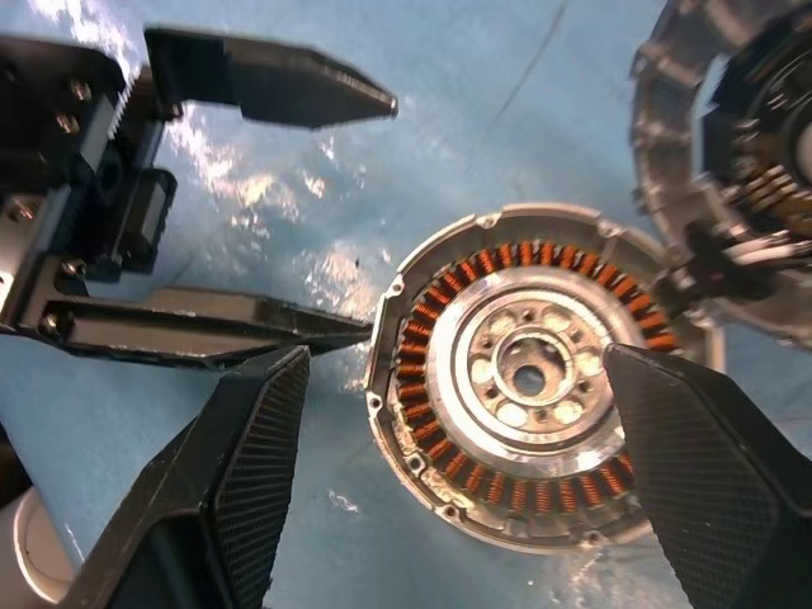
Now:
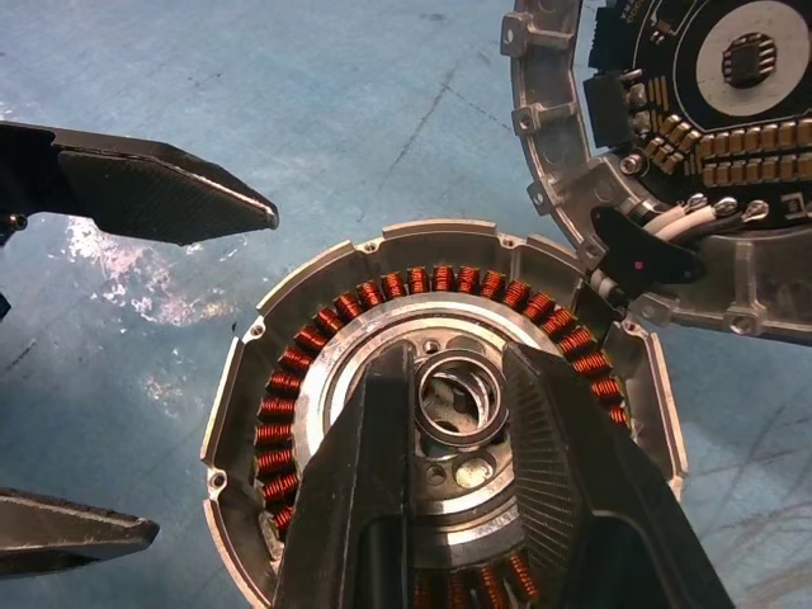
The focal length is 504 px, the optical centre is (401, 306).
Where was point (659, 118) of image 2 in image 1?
[760, 167]
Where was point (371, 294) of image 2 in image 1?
[486, 263]
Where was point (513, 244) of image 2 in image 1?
[610, 233]
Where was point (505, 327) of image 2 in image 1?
[597, 305]
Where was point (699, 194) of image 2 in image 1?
[781, 232]
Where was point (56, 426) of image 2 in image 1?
hidden
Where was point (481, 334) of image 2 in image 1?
[575, 308]
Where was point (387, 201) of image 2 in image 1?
[490, 152]
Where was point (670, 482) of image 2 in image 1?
hidden
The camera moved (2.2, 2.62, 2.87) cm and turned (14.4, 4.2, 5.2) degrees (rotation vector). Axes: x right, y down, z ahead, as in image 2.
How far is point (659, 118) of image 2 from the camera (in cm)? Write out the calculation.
Match in image 1: (760, 167)
Lens distortion: small
Without the rotation = (760, 167) rotated by (-14.4, -4.2, -5.2) degrees = (687, 273)
Parallax in y = 273 − 118 = 155 px
Pixels from centre = 273 − 306 = -33 px
Depth = (focal length × move down − pixels from centre × move ahead) / parallax = (504 × 2.62 − (-33) × 2.87) / 155 = (1320.48 − (-94.71)) / 155 = 1415.19 / 155 = 9.1 cm
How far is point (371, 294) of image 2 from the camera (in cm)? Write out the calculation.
Match in image 1: (486, 263)
Lens distortion: small
Without the rotation = (486, 263) rotated by (-14.4, -4.2, -5.2) degrees = (450, 384)
Parallax in y = 384 − 294 = 90 px
Pixels from centre = 384 − 306 = 78 px
Depth = (focal length × move down − pixels from centre × move ahead) / parallax = (504 × 2.62 − 78 × 2.87) / 90 = (1320.48 − 223.86) / 90 = 1096.62 / 90 = 12.2 cm
